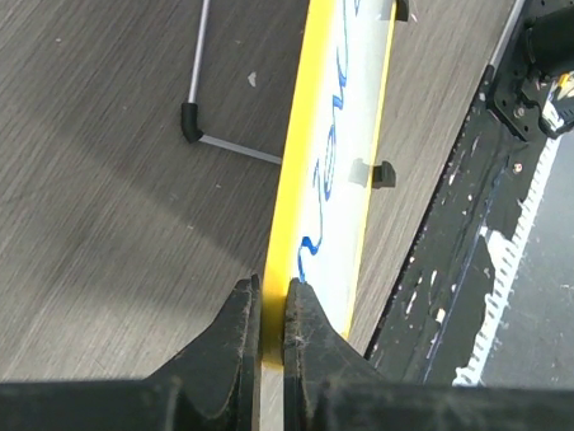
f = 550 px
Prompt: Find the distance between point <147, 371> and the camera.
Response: around 33.4 cm

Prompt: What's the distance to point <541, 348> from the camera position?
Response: around 54.9 cm

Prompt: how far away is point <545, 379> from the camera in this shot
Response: around 54.8 cm

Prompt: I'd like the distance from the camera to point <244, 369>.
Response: around 8.6 cm

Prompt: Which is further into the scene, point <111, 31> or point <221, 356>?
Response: point <111, 31>

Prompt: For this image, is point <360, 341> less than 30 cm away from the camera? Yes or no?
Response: no

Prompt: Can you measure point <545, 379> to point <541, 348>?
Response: around 3.1 cm

